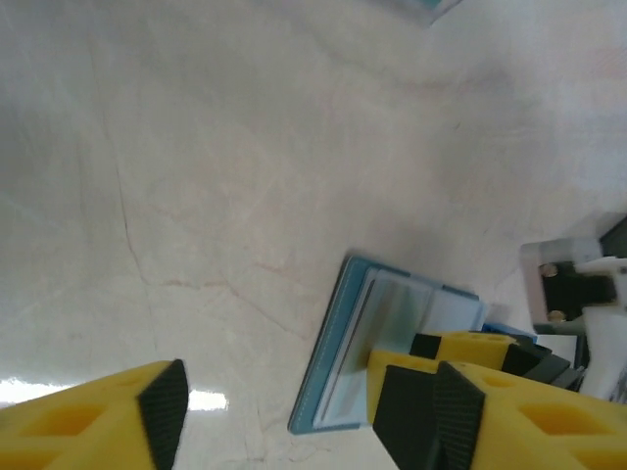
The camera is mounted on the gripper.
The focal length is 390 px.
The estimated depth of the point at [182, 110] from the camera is 14.3 centimetres.
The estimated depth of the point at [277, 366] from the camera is 19.5 centimetres.
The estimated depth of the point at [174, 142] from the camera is 14.3 centimetres.
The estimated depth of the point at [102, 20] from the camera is 12.2 centimetres.
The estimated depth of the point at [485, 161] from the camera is 28.2 centimetres.
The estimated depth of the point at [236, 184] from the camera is 16.2 centimetres.
